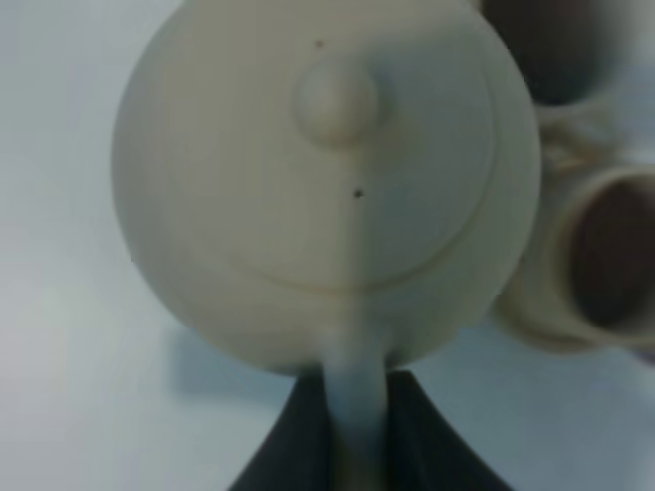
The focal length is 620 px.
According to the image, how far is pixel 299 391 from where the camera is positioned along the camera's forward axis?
0.108 m

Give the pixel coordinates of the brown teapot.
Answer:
[328, 184]

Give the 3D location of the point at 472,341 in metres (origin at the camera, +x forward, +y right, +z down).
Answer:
(0.236, 0.054, 0.036)

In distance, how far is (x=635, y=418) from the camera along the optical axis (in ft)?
0.820

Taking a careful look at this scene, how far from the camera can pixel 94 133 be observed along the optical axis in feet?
0.705

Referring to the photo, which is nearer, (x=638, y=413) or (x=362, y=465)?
(x=362, y=465)

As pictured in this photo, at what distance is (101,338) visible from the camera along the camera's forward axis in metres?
0.217

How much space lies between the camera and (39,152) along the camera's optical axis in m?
0.212

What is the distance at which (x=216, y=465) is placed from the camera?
22.6 centimetres

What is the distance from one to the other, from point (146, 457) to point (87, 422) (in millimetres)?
24

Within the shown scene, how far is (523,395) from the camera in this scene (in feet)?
0.791

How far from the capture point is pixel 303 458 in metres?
0.087

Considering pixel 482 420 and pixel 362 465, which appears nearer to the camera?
pixel 362 465

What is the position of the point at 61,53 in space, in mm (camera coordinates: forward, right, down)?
(212, -90, -65)

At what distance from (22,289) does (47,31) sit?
8.7cm

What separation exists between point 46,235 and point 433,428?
16.6 centimetres

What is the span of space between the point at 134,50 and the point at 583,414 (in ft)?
0.704
